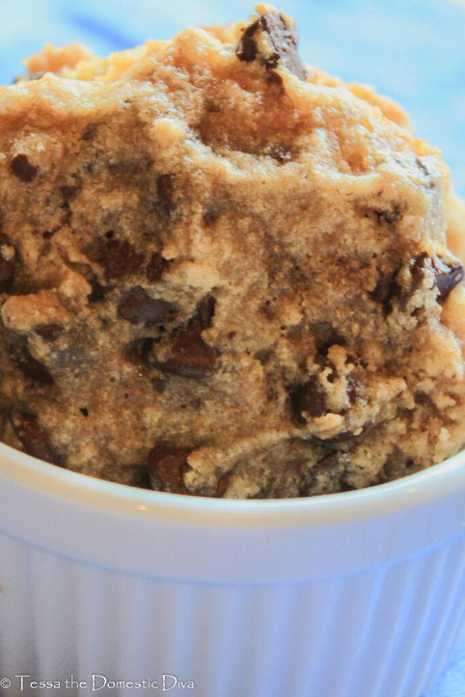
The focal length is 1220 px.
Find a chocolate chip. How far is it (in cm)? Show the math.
Pixel: (276, 42)
Endpoints: (246, 28), (306, 73)
Size in the image = sqrt((306 - 246)^2 + (73 - 28)^2) = 75 px
True size ≈ 1.1 cm
Depth = focal length * true size / size in the image = 1220 * 1.1 / 75 = 17.9 cm
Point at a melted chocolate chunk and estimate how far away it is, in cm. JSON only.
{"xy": [188, 355], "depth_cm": 17.4}
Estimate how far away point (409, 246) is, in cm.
17.8
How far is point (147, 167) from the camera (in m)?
0.176
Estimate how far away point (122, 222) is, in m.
0.177
